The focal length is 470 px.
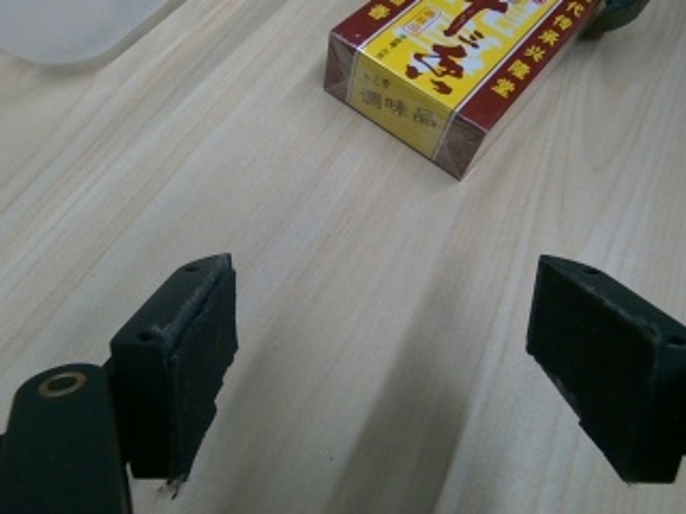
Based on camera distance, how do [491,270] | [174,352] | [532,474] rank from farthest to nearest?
1. [491,270]
2. [532,474]
3. [174,352]

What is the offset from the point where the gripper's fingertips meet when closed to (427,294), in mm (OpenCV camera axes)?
(14, 4, 20)

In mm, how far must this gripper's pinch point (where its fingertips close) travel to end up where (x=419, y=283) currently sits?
24

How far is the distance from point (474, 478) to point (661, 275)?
0.295 feet

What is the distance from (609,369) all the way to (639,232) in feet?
0.32

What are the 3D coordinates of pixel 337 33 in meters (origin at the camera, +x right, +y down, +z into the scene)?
(-0.002, -0.069, 0.143)

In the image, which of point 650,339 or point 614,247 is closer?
point 650,339

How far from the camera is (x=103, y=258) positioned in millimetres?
126

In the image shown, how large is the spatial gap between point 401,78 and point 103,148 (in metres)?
0.09

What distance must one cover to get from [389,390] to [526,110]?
117 millimetres

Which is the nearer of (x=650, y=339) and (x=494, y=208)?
(x=650, y=339)

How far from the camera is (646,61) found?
0.19m

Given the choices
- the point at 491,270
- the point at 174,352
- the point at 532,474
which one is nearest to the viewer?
the point at 174,352

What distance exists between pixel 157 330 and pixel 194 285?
13 mm

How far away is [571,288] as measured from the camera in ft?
0.28

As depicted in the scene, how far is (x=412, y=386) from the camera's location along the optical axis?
120 millimetres

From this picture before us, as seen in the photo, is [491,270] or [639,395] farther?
[491,270]

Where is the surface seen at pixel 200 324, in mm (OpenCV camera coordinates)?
(-23, 11, 75)

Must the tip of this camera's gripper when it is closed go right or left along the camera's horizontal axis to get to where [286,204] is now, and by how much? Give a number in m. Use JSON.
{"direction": "left", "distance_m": 0.027}

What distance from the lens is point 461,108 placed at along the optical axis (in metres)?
0.14

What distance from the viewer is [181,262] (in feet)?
0.42

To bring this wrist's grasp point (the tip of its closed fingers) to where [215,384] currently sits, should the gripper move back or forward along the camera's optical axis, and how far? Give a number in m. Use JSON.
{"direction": "back", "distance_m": 0.030}

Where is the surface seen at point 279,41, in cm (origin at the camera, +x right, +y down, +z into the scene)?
(-2.4, -8.0, 17.2)

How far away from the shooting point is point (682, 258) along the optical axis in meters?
0.15

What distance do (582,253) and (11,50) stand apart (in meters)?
0.20

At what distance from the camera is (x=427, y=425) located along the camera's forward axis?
0.12m

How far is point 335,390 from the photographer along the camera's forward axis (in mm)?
118
